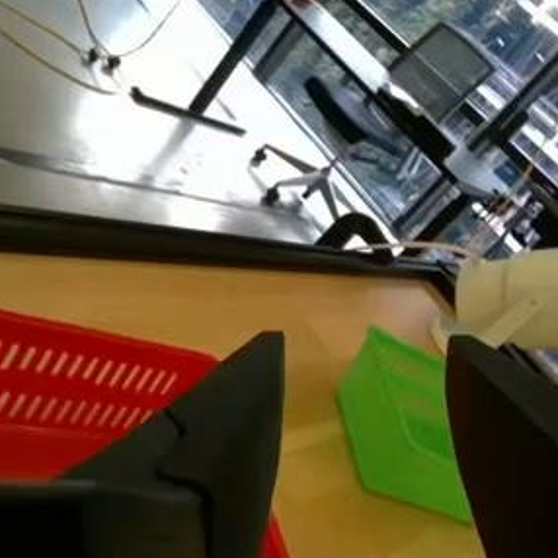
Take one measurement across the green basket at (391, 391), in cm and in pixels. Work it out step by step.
Physical span ≈ 12.0 cm
Edge pixels: (382, 332), (413, 505)
Span in pixels = √((413 − 382)² + (505 − 332)²) = 176 px
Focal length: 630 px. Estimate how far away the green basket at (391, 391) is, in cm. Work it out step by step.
Depth = focal length × physical span / span in pixels = 630 × 12.0 / 176 = 43.0 cm
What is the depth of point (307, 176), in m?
3.231
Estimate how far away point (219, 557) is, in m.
0.064
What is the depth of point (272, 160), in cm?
348.4
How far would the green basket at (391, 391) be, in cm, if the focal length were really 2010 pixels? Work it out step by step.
Depth = focal length × physical span / span in pixels = 2010 × 12.0 / 176 = 137.0 cm
